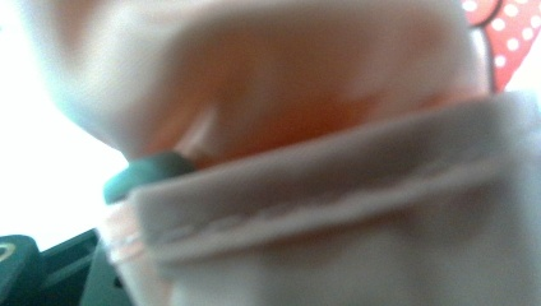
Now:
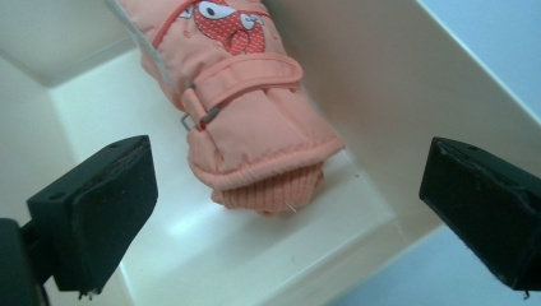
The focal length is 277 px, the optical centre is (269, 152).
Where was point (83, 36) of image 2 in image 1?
out of view
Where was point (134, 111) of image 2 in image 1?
out of view
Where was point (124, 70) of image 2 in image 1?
out of view
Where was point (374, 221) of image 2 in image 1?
out of view
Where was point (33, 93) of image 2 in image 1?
out of view
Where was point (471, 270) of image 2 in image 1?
out of view
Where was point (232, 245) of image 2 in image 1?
out of view
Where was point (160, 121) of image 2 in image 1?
out of view
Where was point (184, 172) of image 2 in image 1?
out of view
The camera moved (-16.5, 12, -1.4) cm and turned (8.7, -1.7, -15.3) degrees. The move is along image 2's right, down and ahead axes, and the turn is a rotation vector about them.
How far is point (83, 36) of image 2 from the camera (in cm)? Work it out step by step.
In image 1: out of view, so can't triangulate
Estimated depth ~ 25.2 cm
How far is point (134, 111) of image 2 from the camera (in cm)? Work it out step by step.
In image 1: out of view, so can't triangulate
Estimated depth ~ 25.0 cm
